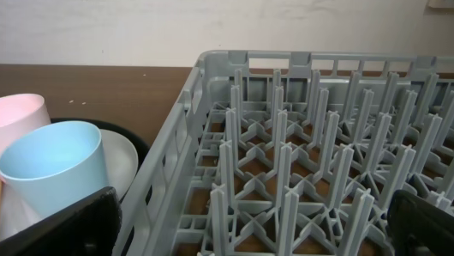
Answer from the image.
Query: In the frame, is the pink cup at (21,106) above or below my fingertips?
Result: In the frame, the pink cup at (21,106) is above the fingertips.
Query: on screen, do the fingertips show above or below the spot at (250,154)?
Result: The fingertips appear below the spot at (250,154) in the camera image.
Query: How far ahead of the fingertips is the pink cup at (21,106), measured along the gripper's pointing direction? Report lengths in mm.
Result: 211 mm from the fingertips.
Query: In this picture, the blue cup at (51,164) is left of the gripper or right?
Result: Left!
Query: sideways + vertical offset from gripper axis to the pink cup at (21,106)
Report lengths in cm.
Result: Aligning the claw with the pink cup at (21,106) in the tool frame takes 26.3 cm to the left and 6.6 cm down.
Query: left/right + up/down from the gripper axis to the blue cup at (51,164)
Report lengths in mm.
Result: Move 197 mm to the left and 99 mm down.
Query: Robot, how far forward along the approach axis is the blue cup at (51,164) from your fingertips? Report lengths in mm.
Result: I'd say 148 mm.
